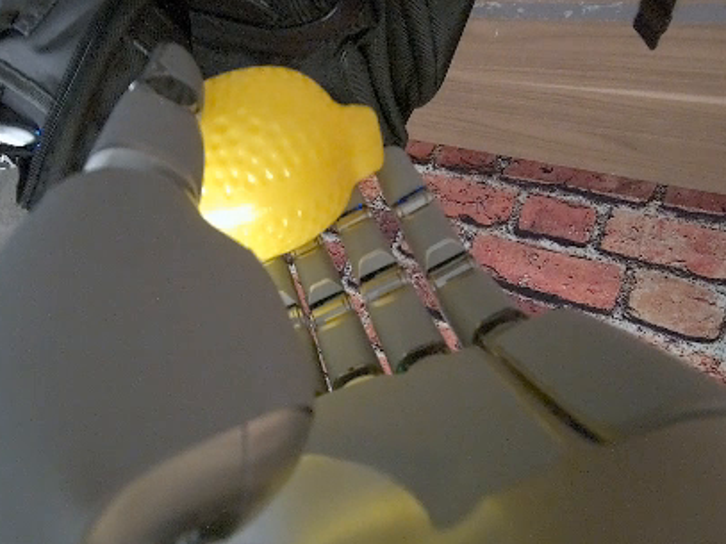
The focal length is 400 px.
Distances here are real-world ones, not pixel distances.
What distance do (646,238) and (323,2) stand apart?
49.5cm

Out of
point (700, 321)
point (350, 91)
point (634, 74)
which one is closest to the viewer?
point (350, 91)

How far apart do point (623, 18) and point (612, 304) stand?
0.307 m

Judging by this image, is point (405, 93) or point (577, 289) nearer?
point (405, 93)

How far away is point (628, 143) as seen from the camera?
50.8 cm

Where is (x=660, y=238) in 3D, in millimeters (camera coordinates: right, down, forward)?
(362, -37, 552)

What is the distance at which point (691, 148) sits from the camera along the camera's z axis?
484 mm

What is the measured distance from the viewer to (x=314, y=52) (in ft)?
0.989

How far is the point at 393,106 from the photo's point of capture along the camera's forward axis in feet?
1.078

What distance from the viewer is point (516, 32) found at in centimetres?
40.4

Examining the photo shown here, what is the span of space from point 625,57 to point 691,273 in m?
0.275

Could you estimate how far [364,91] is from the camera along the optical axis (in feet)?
1.036

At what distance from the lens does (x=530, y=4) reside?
1.217 feet

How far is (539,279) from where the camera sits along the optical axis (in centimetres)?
57.0

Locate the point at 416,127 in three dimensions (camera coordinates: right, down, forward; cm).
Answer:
(7.7, -20.4, 63.6)

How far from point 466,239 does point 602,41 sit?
269 mm

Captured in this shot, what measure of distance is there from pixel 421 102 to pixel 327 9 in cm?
11.0

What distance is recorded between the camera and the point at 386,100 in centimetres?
32.3

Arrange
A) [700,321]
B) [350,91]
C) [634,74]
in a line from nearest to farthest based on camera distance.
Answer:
[350,91] < [634,74] < [700,321]

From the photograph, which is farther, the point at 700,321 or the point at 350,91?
the point at 700,321

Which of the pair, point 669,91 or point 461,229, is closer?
point 669,91

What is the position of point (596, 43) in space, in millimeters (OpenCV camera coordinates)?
(202, -185, 389)

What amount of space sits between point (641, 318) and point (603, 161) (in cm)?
18.5
